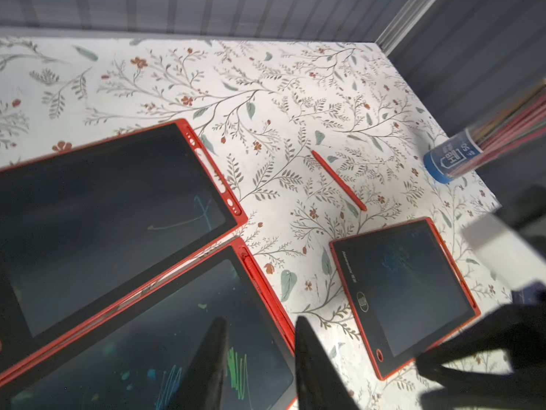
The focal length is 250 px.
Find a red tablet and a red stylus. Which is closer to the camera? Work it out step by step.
Red tablet: at (410, 298), depth ≈ 32.1 cm
Red stylus: at (321, 161), depth ≈ 36.9 cm
Depths: 32.1 < 36.9
Answer: red tablet
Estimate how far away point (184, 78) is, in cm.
33.8
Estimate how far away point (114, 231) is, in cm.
22.3
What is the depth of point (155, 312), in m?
0.208
